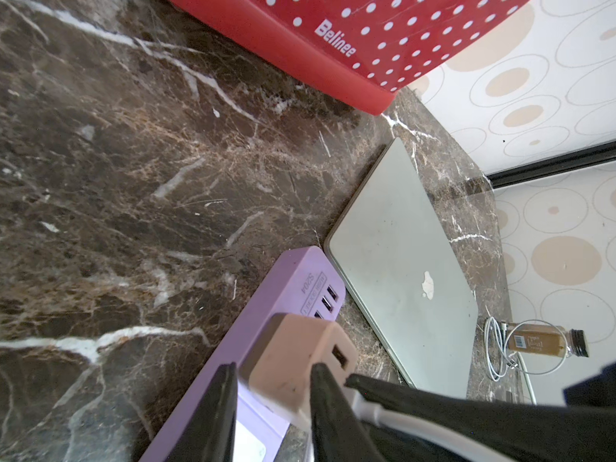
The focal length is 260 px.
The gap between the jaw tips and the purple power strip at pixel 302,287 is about 0.078 m.
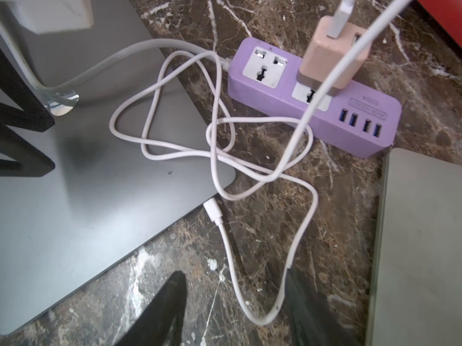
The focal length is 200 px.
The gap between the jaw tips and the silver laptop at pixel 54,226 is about 0.167 m.
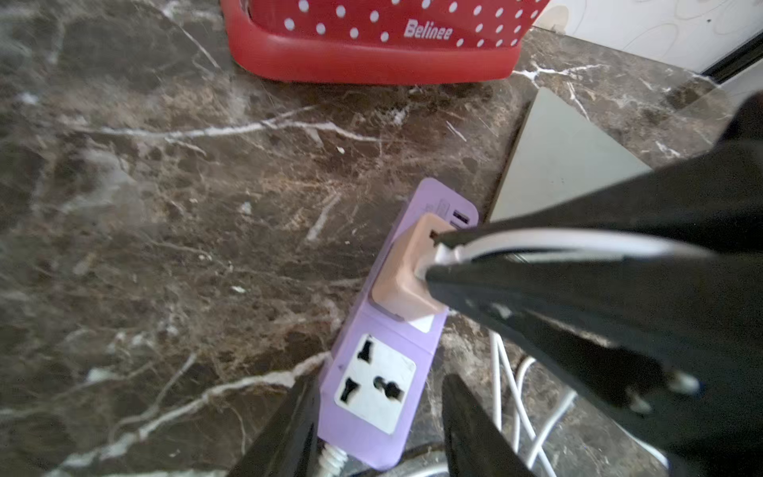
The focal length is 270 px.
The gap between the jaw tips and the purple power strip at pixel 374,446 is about 0.054 m.
